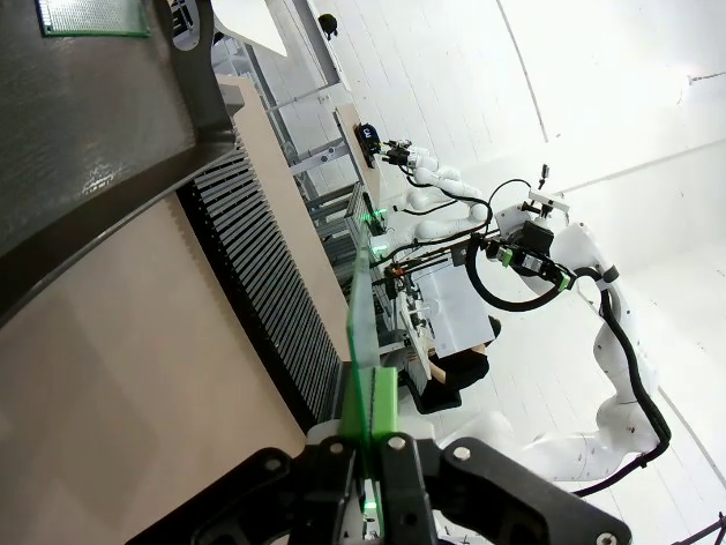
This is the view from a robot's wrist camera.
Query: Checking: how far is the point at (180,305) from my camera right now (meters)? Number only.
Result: 0.34
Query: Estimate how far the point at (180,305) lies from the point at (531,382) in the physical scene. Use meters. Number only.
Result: 4.16
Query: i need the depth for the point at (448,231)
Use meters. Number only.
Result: 2.42
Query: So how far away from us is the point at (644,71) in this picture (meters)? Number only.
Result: 3.45
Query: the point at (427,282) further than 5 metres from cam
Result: nope
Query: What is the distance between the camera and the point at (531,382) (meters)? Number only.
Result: 3.90
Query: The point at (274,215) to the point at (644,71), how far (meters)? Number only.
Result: 4.76
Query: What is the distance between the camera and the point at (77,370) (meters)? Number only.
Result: 0.21
